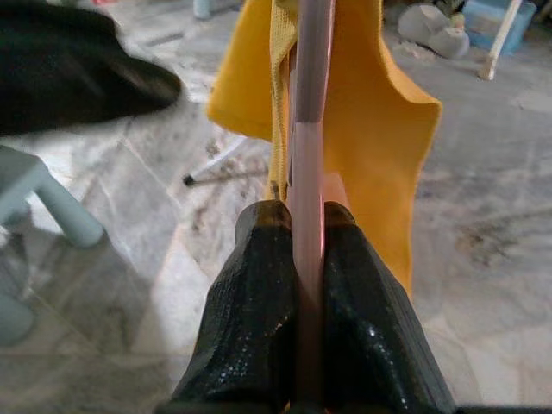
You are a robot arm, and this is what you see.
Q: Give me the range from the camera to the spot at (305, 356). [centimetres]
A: 6.2cm
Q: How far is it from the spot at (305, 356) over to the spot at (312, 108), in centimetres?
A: 5.0cm
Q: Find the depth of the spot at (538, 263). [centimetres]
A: 94.6cm
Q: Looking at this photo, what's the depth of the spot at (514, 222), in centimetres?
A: 103.3cm
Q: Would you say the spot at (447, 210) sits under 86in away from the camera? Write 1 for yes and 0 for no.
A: 1
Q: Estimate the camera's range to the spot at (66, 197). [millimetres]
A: 828mm
